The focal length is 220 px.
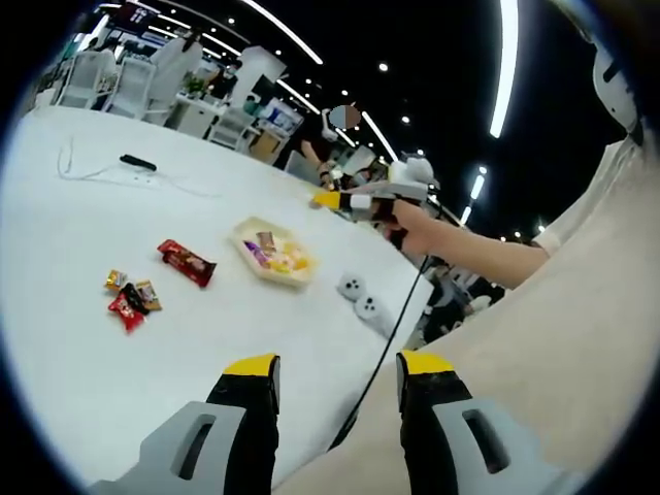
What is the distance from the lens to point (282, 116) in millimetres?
4494

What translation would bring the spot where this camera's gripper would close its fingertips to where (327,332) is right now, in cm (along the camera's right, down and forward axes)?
(-1.0, 10.2, 27.3)

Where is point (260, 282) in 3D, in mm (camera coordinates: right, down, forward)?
(-138, 56, 390)

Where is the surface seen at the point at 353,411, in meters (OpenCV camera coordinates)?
(0.029, 0.244, 0.269)

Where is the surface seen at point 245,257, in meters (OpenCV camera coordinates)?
(-0.167, 0.010, 0.390)

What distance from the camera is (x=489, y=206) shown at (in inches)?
159.20

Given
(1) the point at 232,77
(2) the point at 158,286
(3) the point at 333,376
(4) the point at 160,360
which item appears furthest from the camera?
(1) the point at 232,77

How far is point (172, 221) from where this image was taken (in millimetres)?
332

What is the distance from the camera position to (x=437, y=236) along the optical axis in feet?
1.012

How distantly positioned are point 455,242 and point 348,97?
223.13 inches

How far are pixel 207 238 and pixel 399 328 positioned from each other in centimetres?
55.9

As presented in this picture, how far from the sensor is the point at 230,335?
0.838 ft

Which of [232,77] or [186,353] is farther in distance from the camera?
[232,77]

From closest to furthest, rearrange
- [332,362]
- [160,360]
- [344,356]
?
[160,360], [332,362], [344,356]

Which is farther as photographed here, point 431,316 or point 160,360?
point 431,316

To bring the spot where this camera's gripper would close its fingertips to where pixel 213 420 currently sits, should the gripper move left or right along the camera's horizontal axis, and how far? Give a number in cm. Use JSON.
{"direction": "left", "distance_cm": 3.6}

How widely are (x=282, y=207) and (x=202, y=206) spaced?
36.9cm

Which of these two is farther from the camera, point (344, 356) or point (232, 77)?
point (232, 77)

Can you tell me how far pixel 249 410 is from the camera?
5.8 centimetres

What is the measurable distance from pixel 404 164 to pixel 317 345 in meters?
0.344

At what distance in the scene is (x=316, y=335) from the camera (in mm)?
370

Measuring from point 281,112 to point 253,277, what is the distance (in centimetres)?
545.6

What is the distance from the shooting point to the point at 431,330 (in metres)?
2.395

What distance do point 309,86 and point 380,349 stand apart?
239.90 inches

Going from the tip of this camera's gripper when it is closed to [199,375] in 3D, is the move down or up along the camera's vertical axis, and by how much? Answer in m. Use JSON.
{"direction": "down", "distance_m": 0.087}

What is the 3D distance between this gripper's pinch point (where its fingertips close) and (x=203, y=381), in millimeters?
178

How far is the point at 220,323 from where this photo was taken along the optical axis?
25.9cm
